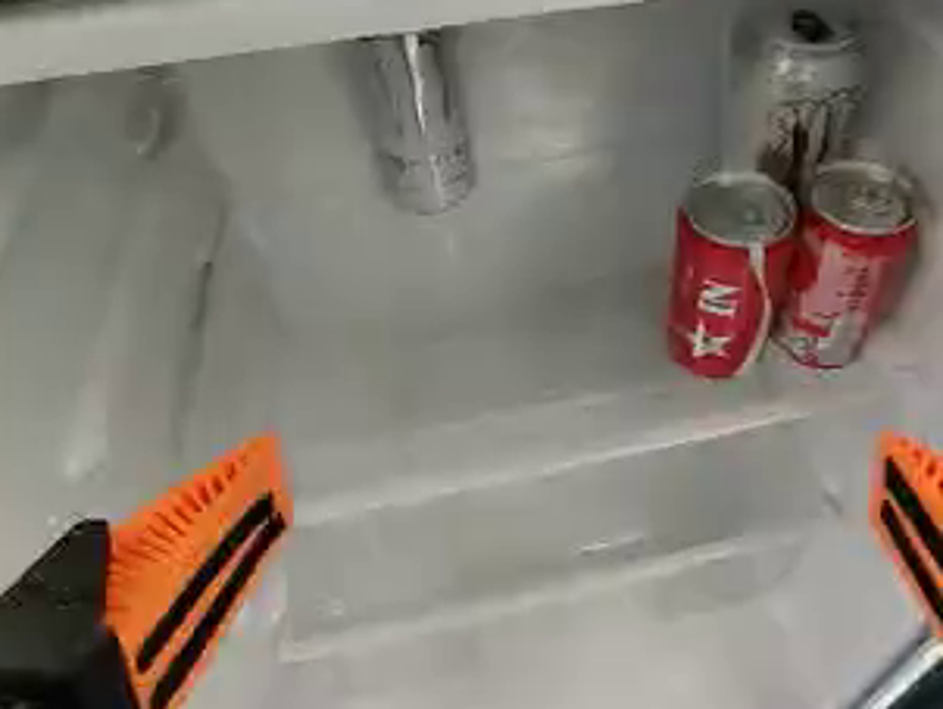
[request] Sweeping across the picture rightward, which of the silver can located at (423, 145) or the red can located at (735, 223) gets touched last?
[reply] the red can
[request] In a frame centered on the red can located at (735, 223) with image x pointing right, is the x coordinate of the silver can located at (423, 145) positive or negative?
[reply] negative
